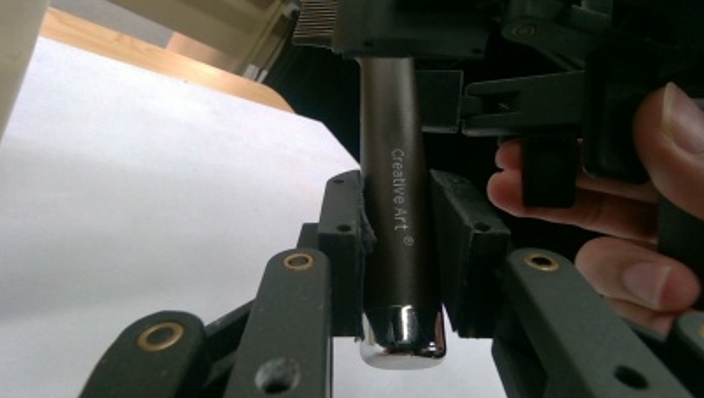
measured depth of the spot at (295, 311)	5.8cm.
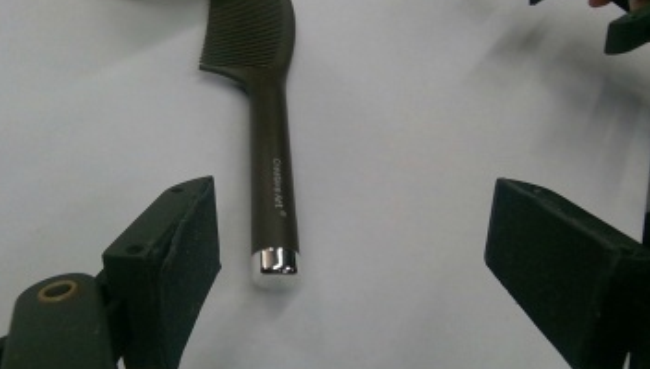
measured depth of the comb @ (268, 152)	18.1cm.
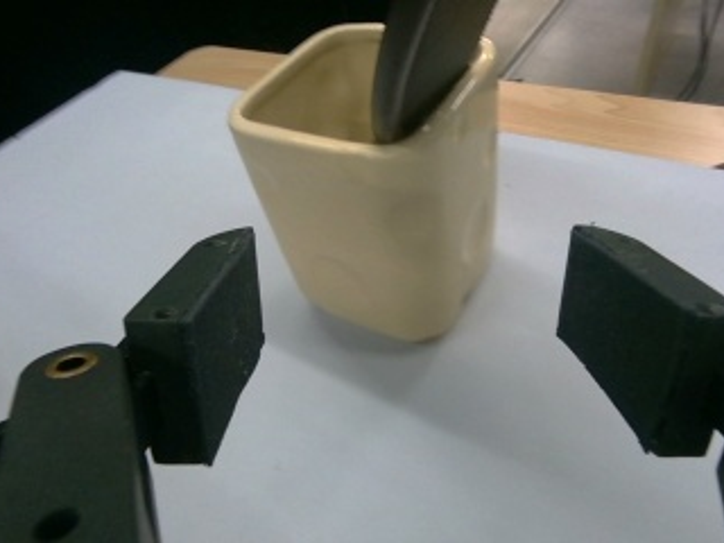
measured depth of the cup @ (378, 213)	16.2cm.
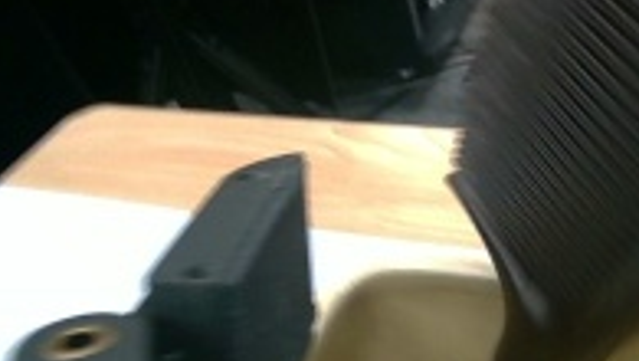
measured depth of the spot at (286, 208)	9.4cm.
